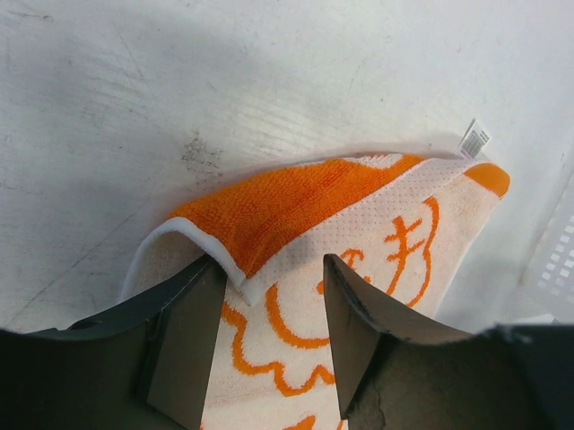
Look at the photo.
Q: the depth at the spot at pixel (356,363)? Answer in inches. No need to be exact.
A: Approx. 3 inches
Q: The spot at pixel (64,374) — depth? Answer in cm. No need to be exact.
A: Approx. 5 centimetres
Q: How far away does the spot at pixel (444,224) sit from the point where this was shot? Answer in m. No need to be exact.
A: Approx. 0.24 metres
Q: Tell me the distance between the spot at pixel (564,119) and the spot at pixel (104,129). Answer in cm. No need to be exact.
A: Approx. 36 centimetres
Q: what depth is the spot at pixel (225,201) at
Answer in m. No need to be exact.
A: Approx. 0.14 metres
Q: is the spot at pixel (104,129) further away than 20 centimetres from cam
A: No
